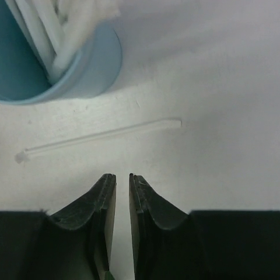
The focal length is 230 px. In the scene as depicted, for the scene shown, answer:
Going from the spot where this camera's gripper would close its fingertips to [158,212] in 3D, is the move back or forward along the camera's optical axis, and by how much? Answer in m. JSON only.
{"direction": "back", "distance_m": 0.067}

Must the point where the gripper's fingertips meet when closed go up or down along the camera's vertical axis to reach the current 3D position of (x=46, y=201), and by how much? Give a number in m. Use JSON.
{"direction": "down", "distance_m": 0.073}

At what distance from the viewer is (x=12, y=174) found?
324 millimetres

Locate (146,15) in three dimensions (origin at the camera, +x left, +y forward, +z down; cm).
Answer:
(-0.7, 27.6, -15.0)

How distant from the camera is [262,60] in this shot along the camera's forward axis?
0.927 feet

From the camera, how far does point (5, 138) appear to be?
314 millimetres

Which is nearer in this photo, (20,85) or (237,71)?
(20,85)

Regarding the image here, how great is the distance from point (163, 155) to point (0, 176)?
241mm

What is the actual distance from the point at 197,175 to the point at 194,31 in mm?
181

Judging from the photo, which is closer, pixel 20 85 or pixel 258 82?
pixel 20 85

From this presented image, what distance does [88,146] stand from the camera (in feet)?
1.020

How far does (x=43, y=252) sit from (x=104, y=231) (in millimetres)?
49

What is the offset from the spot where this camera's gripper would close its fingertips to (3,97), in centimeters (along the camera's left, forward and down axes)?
(8.4, 0.8, -4.9)

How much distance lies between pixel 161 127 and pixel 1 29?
0.202 meters

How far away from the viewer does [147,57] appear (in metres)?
0.285

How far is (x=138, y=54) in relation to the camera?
0.936 ft

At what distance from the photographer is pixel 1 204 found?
33.4 cm

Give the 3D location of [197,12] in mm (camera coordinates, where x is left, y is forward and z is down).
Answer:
(-68, 274, -151)

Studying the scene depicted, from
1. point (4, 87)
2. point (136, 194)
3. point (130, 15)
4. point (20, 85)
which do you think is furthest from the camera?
point (130, 15)

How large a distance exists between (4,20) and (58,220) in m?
0.198

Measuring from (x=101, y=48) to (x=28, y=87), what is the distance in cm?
8.3

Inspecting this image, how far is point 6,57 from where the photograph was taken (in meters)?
0.199

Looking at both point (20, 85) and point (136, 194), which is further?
point (20, 85)

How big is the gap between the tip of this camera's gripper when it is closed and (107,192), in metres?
0.045

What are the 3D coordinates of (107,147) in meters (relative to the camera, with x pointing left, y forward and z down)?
(0.044, 0.310, 0.010)

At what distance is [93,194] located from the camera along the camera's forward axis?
0.099 metres

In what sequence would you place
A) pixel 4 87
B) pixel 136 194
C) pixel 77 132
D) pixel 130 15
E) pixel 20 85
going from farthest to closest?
pixel 77 132, pixel 130 15, pixel 20 85, pixel 4 87, pixel 136 194
